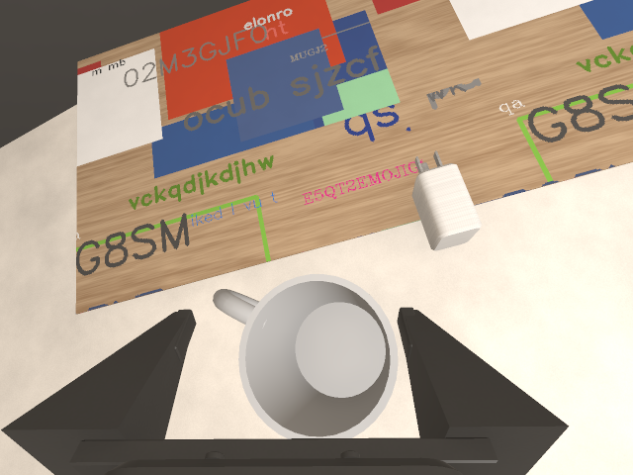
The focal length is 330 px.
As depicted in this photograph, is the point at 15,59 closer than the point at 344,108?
No

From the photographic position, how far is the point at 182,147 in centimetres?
29.2

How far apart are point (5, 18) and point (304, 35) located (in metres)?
0.430

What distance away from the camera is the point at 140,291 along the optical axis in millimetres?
260

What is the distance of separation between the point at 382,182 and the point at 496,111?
10.0 cm

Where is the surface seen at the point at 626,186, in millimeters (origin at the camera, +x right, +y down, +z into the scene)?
(204, -34, 220)

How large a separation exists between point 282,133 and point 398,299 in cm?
16.2

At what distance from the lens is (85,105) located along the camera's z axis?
1.076 ft

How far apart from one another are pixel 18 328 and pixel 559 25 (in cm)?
49.3

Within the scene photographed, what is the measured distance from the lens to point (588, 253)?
213mm

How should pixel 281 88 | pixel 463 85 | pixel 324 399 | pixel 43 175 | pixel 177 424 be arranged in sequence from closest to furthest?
pixel 324 399 < pixel 177 424 < pixel 463 85 < pixel 281 88 < pixel 43 175

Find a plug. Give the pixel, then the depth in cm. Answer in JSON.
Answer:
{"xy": [444, 205], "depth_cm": 19.8}

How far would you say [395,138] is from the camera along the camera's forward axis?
259mm

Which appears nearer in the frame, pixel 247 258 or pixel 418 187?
pixel 418 187

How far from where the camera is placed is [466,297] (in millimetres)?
218

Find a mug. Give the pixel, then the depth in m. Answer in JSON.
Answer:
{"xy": [315, 356], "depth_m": 0.220}

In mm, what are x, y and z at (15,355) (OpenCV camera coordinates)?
(-238, 93, 264)

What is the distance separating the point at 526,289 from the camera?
0.700 ft

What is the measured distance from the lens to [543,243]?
0.720 ft
